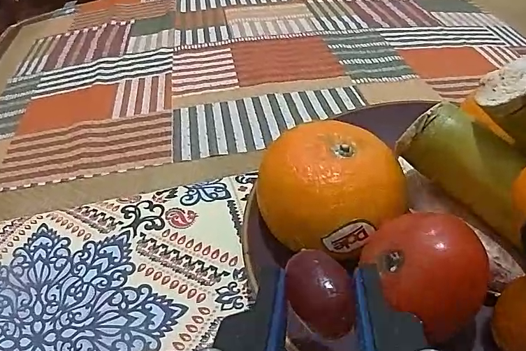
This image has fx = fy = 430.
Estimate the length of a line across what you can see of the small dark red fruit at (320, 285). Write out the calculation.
Actual size ≈ 2.5 cm
Edge pixels: (318, 250), (323, 337)
Apparent size = √((323 − 318)² + (337 − 250)²) = 87 px
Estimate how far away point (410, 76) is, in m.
0.72
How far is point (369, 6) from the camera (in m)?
0.98
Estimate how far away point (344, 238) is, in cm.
15.8
